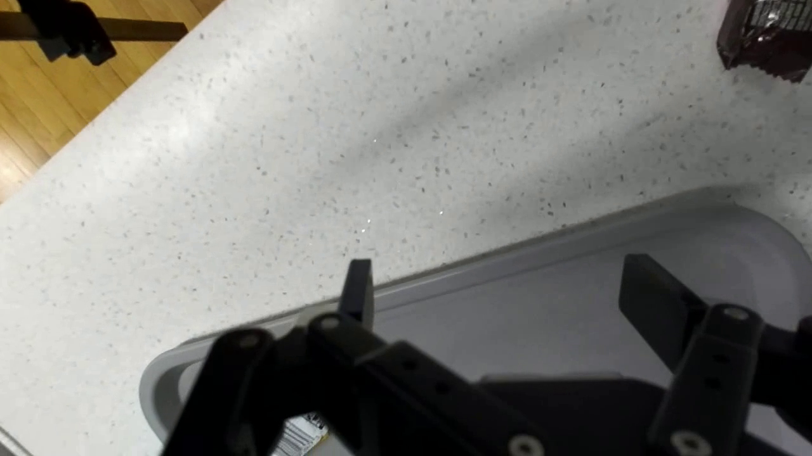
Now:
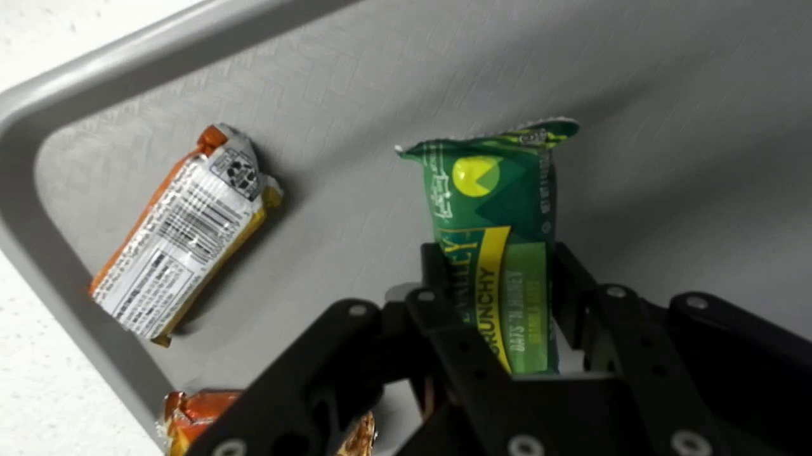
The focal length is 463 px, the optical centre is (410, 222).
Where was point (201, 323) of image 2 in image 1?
out of view
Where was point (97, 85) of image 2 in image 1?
hidden
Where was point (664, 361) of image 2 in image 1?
on the gripper
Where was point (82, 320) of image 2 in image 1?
out of view
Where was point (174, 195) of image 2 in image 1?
hidden
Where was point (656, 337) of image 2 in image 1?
on the gripper
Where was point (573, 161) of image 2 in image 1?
hidden
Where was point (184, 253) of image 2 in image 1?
out of view
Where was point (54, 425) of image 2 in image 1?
out of view
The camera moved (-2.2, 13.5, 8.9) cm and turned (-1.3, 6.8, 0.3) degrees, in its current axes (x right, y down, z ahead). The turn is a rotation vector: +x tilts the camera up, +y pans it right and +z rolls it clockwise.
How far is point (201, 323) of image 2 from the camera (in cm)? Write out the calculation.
Same point in image 1: out of view, so can't triangulate
Depth by eye ≈ 25.8 cm
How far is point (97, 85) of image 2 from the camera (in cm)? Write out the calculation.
Same point in image 1: hidden, so can't triangulate
Depth by eye ≈ 19.5 cm
